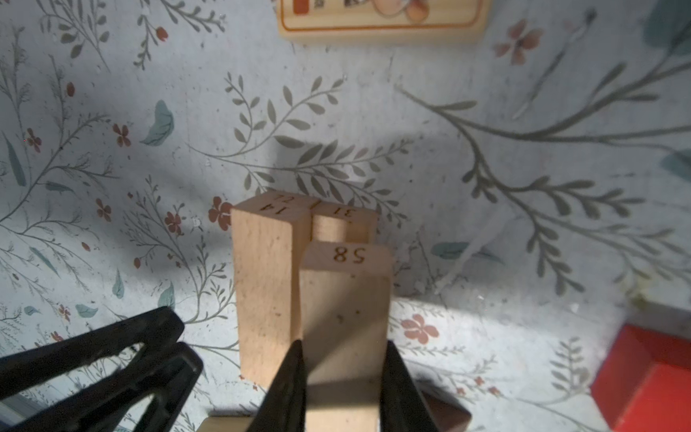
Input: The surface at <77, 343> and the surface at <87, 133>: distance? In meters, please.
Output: approx 0.108 m
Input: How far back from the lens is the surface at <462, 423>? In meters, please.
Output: Roughly 0.118 m.
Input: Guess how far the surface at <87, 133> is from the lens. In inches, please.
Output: Around 5.7 in.
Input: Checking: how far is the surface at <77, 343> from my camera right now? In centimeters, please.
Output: Maybe 10.2 cm.
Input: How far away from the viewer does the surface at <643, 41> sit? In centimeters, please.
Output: Around 6.6 cm.
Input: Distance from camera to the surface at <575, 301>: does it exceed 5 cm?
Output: Yes.
